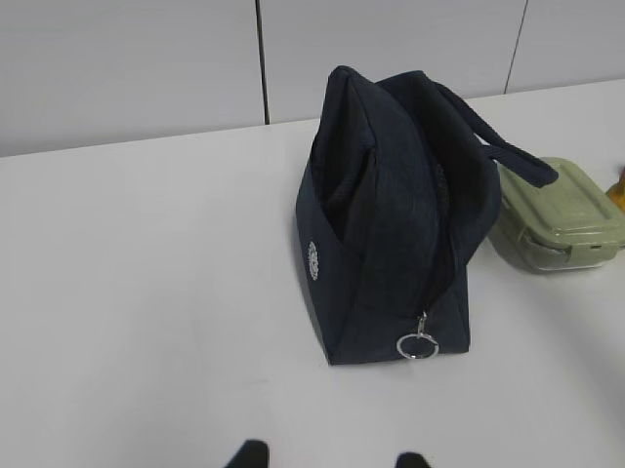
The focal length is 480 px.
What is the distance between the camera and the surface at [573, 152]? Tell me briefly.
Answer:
Roughly 20.5 inches.
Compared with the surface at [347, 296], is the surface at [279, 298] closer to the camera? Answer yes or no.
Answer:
No.
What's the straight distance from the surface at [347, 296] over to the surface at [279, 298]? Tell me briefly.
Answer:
It comes to 3.5 inches.
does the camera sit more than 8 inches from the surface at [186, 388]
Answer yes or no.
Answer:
Yes.
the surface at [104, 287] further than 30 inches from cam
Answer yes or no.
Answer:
No.
